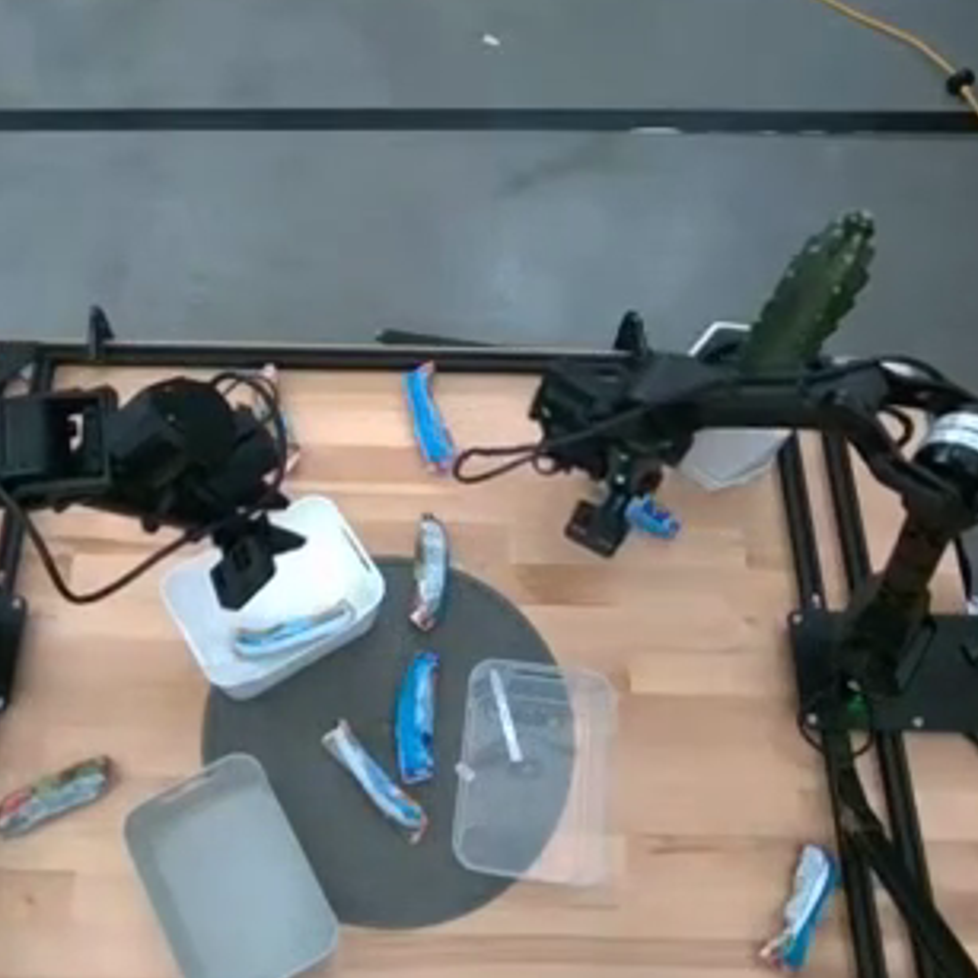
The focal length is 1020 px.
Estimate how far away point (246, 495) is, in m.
0.879
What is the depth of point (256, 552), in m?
0.774
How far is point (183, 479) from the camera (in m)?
0.770
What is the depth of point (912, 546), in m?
0.806
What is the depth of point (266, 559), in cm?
77.3
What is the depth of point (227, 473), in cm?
77.2
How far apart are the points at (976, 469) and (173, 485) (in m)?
0.571
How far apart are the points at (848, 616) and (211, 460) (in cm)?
58.6
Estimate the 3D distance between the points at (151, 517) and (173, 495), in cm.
2.6
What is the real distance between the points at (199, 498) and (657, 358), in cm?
41.6
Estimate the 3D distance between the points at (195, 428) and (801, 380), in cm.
45.3
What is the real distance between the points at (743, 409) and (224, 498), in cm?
41.7
